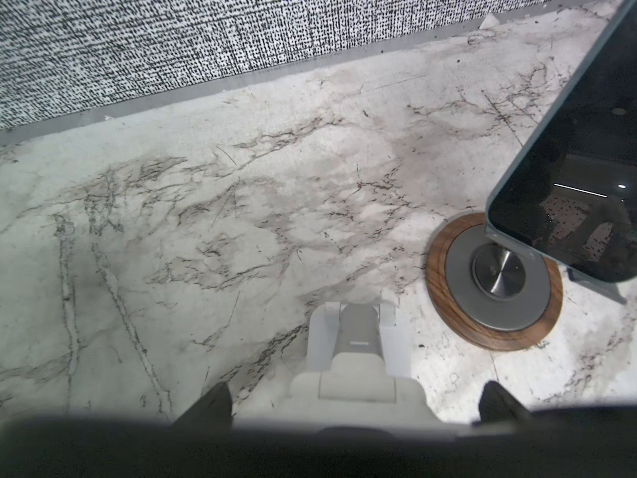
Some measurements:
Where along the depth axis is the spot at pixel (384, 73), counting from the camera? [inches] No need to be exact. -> 10
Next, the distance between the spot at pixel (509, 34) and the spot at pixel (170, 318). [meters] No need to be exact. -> 0.40
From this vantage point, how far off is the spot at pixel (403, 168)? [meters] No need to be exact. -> 0.22
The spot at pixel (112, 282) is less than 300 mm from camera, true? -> Yes.
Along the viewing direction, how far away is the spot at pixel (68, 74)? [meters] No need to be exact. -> 0.29
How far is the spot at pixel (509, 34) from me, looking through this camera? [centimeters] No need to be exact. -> 26
